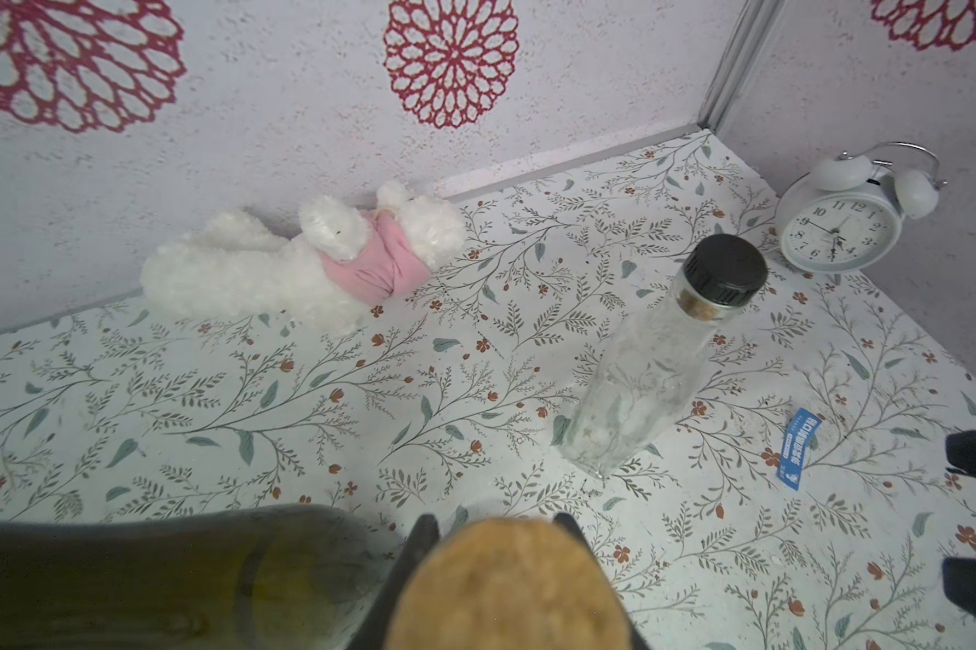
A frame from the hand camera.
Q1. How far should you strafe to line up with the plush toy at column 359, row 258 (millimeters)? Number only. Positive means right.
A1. -135

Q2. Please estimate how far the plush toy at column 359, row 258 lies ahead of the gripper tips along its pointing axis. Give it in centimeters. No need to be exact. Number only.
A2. 28

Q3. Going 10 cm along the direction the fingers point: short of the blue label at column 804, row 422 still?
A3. yes

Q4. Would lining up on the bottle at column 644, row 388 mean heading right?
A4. yes

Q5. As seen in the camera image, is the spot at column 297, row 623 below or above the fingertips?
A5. below

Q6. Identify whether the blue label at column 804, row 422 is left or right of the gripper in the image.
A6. right

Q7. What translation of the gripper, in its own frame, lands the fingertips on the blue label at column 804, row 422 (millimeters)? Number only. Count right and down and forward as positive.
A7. [312, 166, 229]

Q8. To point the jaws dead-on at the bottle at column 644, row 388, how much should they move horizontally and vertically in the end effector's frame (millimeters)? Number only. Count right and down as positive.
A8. [85, 42]

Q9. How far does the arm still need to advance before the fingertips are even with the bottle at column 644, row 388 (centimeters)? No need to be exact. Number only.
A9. 11

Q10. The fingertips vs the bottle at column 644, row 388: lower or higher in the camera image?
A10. lower

